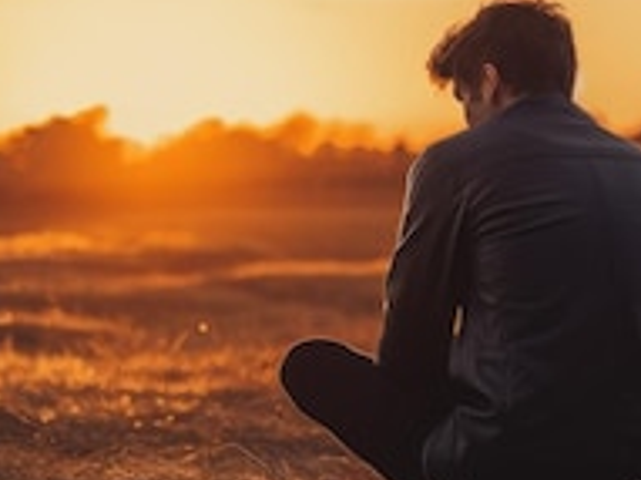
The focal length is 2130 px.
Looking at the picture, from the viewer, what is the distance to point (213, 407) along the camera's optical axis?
12.2 m

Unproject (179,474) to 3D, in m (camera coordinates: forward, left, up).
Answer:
(8.31, 0.54, -0.90)

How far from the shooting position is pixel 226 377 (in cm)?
1376

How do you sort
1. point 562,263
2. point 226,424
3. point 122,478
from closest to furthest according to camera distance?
point 562,263
point 122,478
point 226,424

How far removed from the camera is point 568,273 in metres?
6.45

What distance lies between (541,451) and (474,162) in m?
0.91

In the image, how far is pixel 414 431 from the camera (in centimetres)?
691

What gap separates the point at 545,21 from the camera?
6.74 m

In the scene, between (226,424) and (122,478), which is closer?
(122,478)

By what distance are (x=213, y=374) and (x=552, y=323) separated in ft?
25.1

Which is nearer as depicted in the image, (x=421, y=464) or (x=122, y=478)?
(x=421, y=464)

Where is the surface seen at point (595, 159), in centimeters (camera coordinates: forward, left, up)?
(658, -85, 25)

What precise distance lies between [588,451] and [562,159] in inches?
35.7

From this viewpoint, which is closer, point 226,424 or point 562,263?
point 562,263

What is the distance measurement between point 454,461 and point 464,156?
3.13 ft

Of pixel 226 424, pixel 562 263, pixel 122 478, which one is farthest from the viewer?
pixel 226 424

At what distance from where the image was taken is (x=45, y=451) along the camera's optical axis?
10384mm

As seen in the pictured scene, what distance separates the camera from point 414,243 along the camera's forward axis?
6682 mm

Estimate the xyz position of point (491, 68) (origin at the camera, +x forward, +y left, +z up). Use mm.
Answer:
(6800, -546, 548)

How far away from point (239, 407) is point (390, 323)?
5514 mm

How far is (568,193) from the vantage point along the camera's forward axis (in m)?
6.49

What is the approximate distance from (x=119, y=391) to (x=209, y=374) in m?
1.14

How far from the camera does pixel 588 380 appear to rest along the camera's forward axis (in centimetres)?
647
